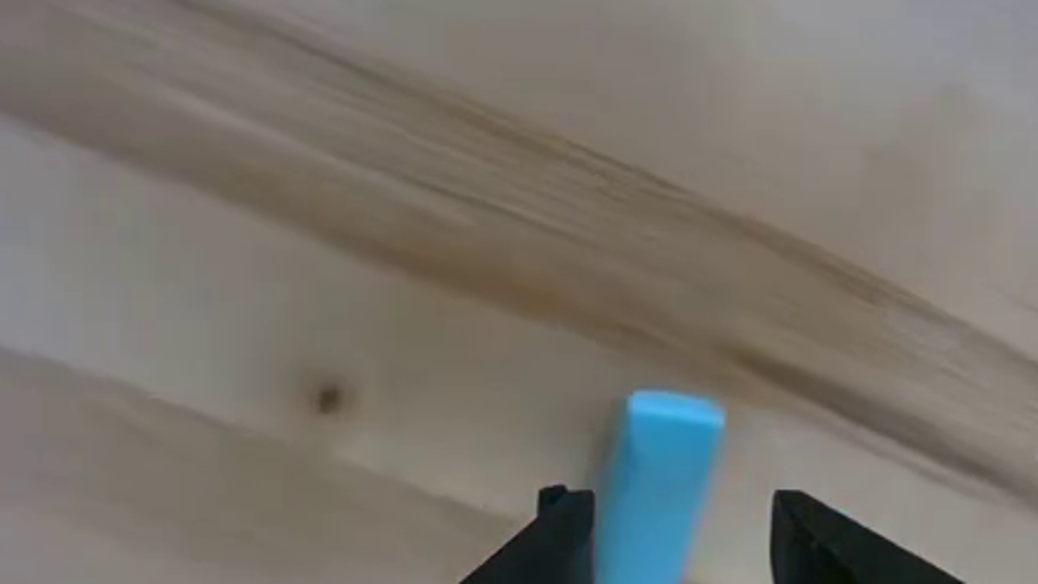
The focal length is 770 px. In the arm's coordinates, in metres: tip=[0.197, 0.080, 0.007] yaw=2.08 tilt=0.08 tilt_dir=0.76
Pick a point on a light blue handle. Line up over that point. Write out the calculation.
Light blue handle: pixel (639, 571)
Going straight down, the gripper lands at: (694, 489)
Error right in the image: about -0.008 m
Error up in the image: about -0.015 m
Image right, in the arm's axes = (cos(yaw), sin(yaw)) = (cos(2.08), sin(2.08)) = (-0.487, 0.873)
Image up, in the arm's axes = (-sin(yaw), cos(yaw)) = (-0.873, -0.487)
Move = error right * image right + error up * image up = -0.008 * (-0.487, 0.873) + (-0.015) * (-0.873, -0.487) = (0.017, 0.000) m
Goal = tip + move = (0.197, 0.080) + (0.017, 0.000) = (0.214, 0.080) m
Length of the move = sqrt(0.017^2 + 0.000^2) = 0.017 m
Lined up already (within 0.02 m)? 0.017 < 0.02, so yes
